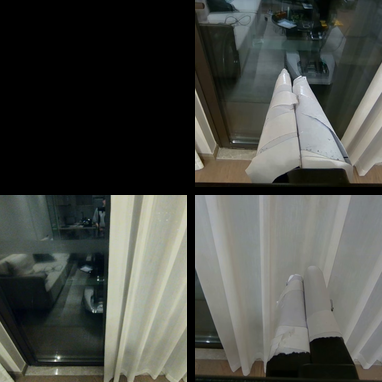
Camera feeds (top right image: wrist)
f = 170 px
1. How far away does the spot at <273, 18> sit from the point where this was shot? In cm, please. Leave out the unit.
65.0
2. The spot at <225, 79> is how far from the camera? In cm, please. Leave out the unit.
86.4
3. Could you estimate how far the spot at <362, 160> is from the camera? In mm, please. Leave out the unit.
1092
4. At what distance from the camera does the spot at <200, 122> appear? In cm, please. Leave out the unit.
96.5
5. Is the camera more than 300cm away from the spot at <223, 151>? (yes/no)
no
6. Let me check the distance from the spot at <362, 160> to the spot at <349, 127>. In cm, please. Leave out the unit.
38.0
